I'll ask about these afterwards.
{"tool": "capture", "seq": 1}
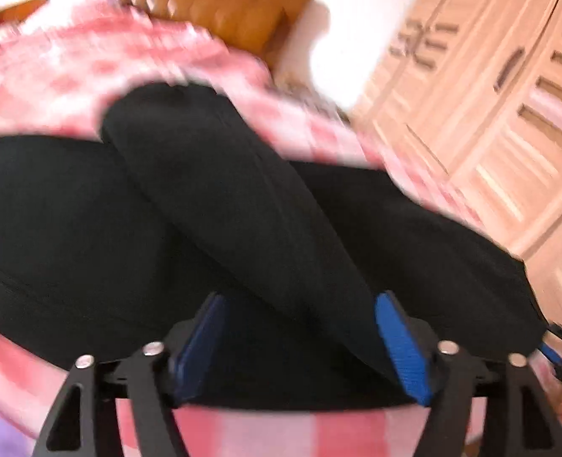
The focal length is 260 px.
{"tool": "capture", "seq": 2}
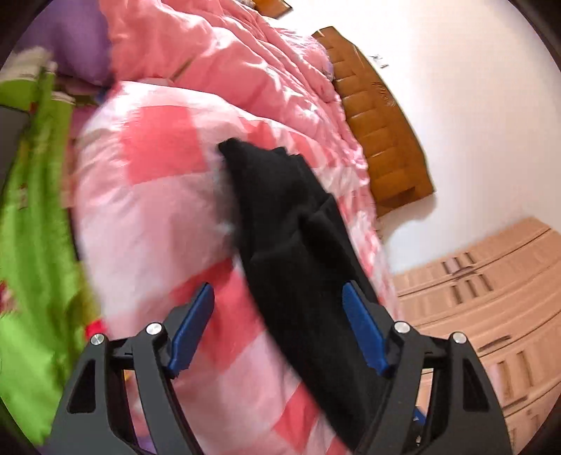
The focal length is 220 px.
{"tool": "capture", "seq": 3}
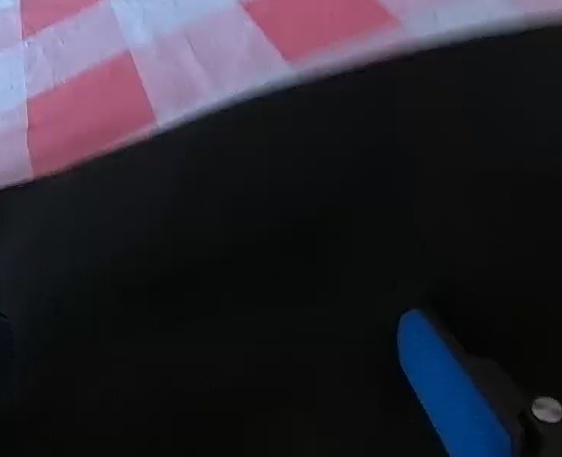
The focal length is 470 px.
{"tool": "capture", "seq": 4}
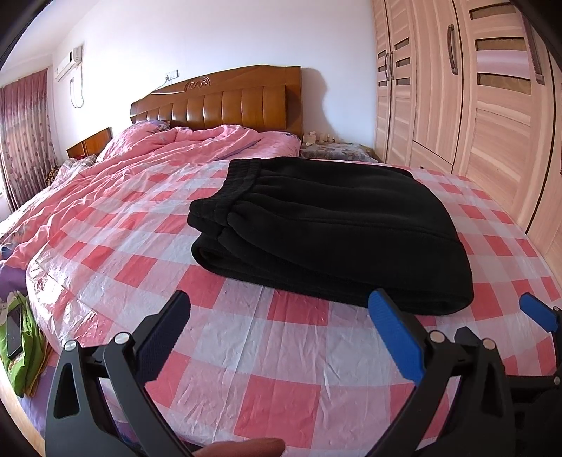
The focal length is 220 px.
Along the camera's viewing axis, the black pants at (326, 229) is 189 mm out.
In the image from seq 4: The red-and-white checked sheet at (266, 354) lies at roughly 166 mm from the camera.
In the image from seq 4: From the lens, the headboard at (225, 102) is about 1492 mm away.
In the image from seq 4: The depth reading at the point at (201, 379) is 142 mm.
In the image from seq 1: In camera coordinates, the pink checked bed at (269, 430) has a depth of 116 mm.
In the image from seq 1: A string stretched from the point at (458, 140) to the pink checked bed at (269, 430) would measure 924 mm.
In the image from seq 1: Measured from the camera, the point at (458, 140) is 693 mm away.
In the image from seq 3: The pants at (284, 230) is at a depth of 120 mm.
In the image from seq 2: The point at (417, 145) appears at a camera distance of 1378 mm.
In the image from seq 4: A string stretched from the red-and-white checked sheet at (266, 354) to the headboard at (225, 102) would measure 1809 mm.
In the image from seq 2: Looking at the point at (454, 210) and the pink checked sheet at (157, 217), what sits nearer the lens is the pink checked sheet at (157, 217).
